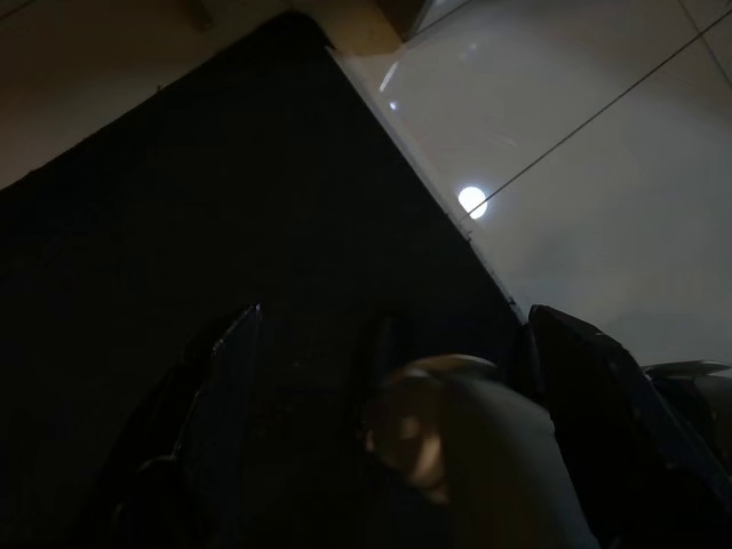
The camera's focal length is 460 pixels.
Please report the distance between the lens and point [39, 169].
59.9 cm
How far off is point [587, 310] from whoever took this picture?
70.1 cm
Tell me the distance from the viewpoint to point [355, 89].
64.7 cm
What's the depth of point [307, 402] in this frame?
60.5 cm
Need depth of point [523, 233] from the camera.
68.5 cm
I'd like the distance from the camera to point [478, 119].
68.4 cm
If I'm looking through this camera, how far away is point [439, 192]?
66.6 cm
